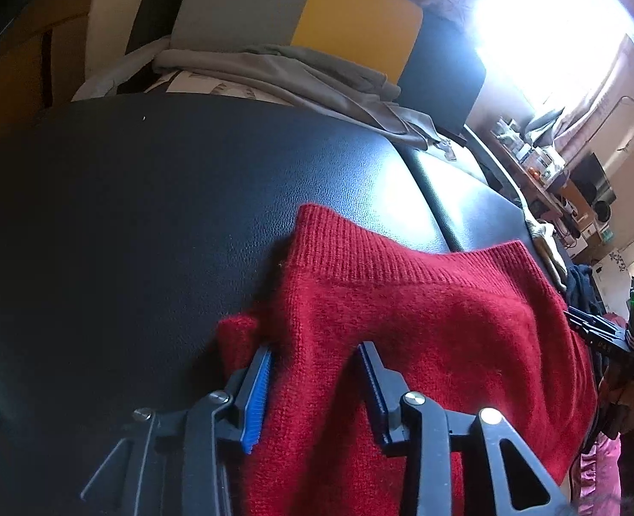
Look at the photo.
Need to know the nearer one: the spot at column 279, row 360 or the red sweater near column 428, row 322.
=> the spot at column 279, row 360
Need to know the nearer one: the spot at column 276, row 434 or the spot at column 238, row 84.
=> the spot at column 276, row 434
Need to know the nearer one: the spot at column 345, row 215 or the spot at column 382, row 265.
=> the spot at column 382, row 265
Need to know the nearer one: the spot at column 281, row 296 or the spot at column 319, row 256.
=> the spot at column 281, row 296
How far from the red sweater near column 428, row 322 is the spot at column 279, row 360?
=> approximately 85 millimetres
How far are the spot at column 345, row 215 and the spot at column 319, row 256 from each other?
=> approximately 81 millimetres
